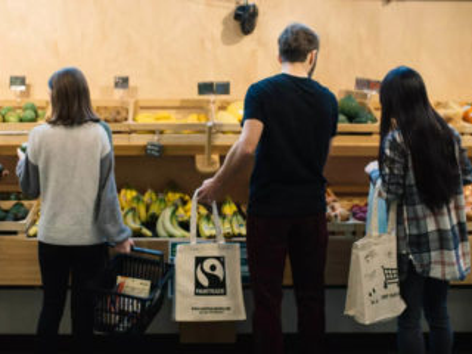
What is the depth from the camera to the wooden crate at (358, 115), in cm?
358.2
